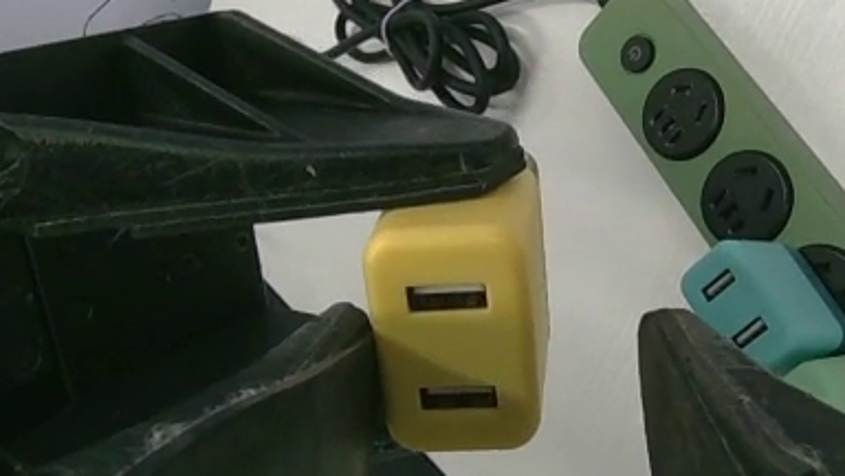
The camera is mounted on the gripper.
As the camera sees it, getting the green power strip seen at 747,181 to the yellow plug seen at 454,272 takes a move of 9.2 cm left, 2.0 cm down and 18.6 cm back.
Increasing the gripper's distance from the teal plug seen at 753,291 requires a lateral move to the left.
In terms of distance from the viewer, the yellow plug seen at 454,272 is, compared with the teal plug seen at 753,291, closer.
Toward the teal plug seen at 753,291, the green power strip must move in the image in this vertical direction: down.
